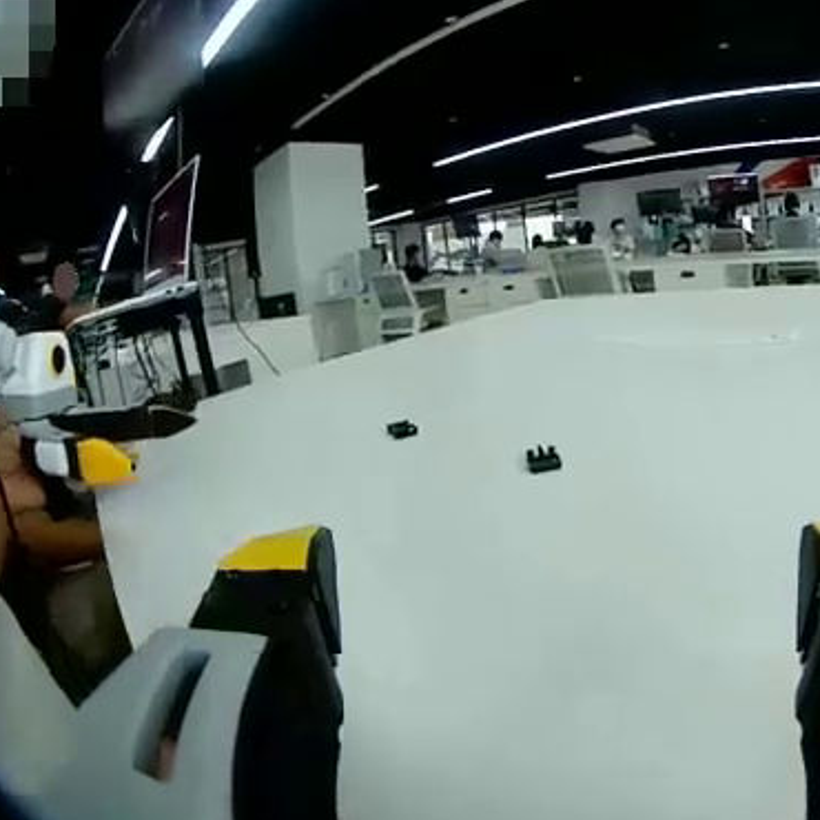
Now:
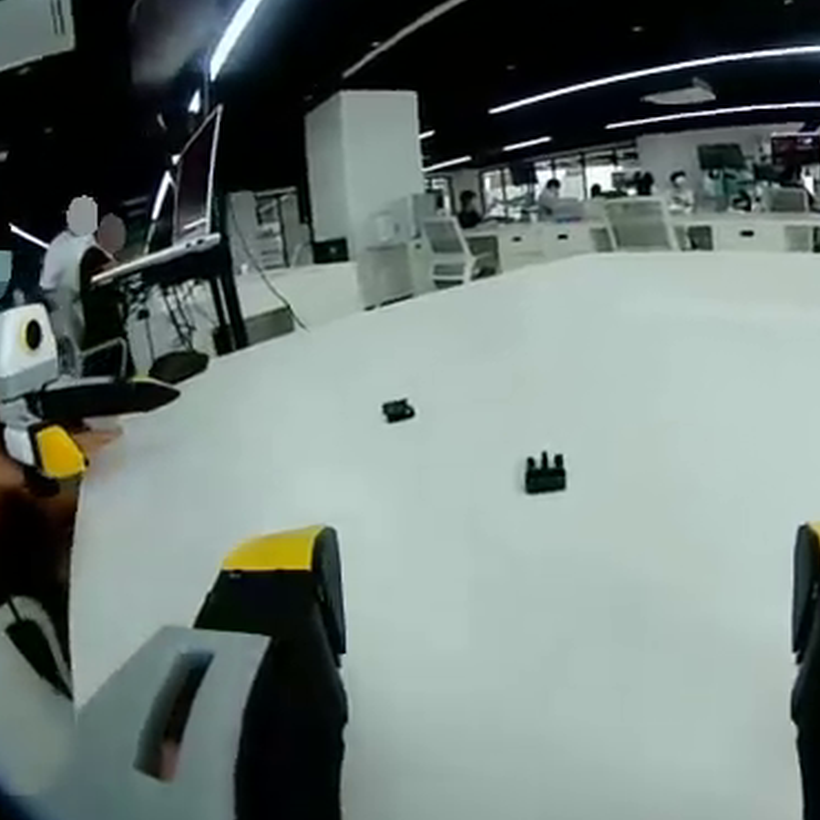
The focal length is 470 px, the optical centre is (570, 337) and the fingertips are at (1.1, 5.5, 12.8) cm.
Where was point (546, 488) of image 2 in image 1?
[544, 468]
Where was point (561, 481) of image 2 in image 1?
[557, 463]
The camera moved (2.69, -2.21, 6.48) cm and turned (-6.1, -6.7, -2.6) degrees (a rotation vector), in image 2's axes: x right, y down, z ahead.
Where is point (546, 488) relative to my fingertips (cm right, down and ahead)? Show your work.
Match in image 1: (544, 468)
Lens distortion: small
Corrected for the turn = (544, 468) rotated by (6.1, 6.7, 2.6) degrees = (594, 415)
Shift in y = 415 − 488 = -73 px
Pixels from centre = 415 − 337 = 78 px
Depth = (focal length × move down − pixels from centre × move ahead) / shift = (470 × (-2.21) − 78 × 6.48) / (-73) = (-1038.7 − 505.44) / (-73) = -1544.14 / (-73) = 21.2 cm
Right of the camera ≈ -1.2 cm
Down from the camera ≈ 7.1 cm
From the fingertips = (right, down, depth) − fingertips = (-1.2, 7.1, 21.2) − (1.1, 5.5, 12.8) = (-2.3, 1.6, 8.4) cm
Between the fingers? no
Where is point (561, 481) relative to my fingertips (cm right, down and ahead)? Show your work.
Match in image 1: (557, 463)
Lens distortion: small
Corrected for the turn = (557, 463) rotated by (6.1, 6.7, 2.6) degrees = (607, 411)
Shift in y = 411 − 481 = -70 px
Pixels from centre = 411 − 337 = 74 px
Depth = (focal length × move down − pixels from centre × move ahead) / shift = (470 × (-2.21) − 74 × 6.48) / (-70) = (-1038.7 − 479.52) / (-70) = -1518.22 / (-70) = 21.7 cm
Right of the camera ≈ -0.5 cm
Down from the camera ≈ 6.9 cm
From the fingertips = (right, down, depth) − fingertips = (-0.5, 6.9, 21.7) − (1.1, 5.5, 12.8) = (-1.6, 1.4, 8.9) cm
Between the fingers? no
